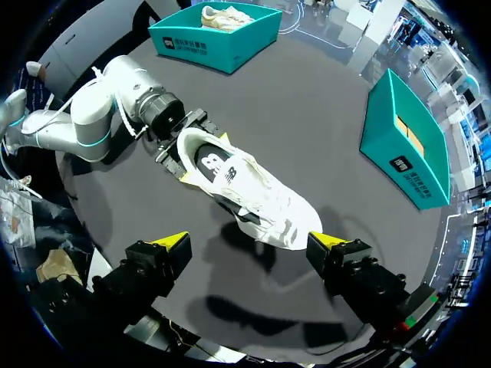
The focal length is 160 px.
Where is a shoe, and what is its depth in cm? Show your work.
Pixel: (271, 214)
Edge pixels: (228, 209), (263, 167)
Apparent size = sqrt((263 - 228)**2 + (209 - 167)**2) = 55 px
Actual size ~ 8.0 cm
Depth = focal length * actual size / apparent size = 160 * 8.0 / 55 = 23.3 cm
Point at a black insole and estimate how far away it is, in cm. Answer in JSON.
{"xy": [210, 156], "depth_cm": 28.6}
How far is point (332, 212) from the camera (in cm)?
31.3
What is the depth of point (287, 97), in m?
0.380
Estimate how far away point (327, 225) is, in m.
0.307
